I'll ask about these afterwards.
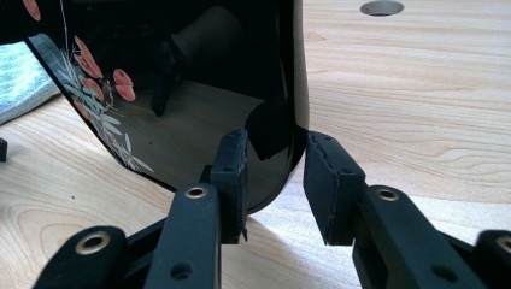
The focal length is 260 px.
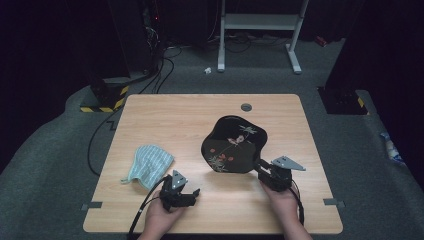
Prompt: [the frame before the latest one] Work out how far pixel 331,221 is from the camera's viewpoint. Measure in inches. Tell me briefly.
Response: Its depth is about 3.1 inches.

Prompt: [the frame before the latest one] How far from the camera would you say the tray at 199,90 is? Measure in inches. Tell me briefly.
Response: I'd estimate 4.1 inches.

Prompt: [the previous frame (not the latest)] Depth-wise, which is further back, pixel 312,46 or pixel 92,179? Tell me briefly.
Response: Pixel 312,46 is farther.

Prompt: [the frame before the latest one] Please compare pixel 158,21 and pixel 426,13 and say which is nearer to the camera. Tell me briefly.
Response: Pixel 158,21, I think.

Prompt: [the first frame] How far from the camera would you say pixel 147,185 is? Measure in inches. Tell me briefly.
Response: Depth: 7.4 inches.

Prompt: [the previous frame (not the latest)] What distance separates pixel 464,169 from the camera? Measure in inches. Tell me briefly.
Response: Its depth is about 6.2 inches.

